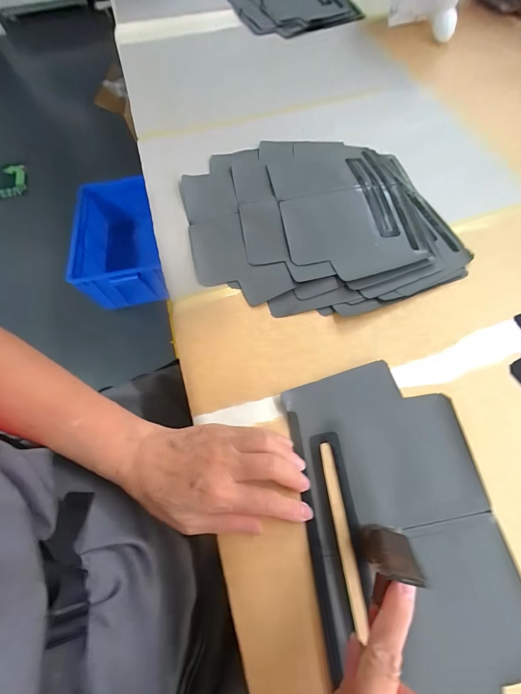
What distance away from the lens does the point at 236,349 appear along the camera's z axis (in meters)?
0.364

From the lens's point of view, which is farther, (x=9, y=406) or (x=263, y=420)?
(x=263, y=420)

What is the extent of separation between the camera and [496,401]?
0.306 metres

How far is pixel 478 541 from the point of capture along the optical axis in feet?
0.848

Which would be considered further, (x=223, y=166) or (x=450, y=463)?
(x=223, y=166)

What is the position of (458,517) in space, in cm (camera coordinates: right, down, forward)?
(17.4, 14.8, 26.7)

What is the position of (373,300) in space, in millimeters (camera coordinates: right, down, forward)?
(136, -55, 370)

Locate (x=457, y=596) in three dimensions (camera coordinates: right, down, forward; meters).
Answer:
(0.158, 0.198, 0.246)

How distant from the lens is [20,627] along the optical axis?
16.7 cm

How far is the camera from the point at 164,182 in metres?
0.508

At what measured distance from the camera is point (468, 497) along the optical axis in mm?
274

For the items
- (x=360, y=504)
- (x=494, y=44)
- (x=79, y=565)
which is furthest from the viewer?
(x=494, y=44)

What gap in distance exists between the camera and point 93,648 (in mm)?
235

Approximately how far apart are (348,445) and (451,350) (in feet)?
0.516

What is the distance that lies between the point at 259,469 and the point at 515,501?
0.231 m

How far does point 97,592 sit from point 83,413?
131 mm

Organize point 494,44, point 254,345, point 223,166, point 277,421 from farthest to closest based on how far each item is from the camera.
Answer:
point 494,44 > point 223,166 > point 254,345 > point 277,421

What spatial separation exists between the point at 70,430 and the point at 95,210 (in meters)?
1.412

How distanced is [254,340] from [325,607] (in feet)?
0.813

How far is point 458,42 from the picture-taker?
0.601 metres

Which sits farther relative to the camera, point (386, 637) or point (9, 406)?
point (9, 406)

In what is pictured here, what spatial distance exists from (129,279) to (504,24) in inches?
46.38

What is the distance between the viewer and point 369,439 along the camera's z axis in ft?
1.005
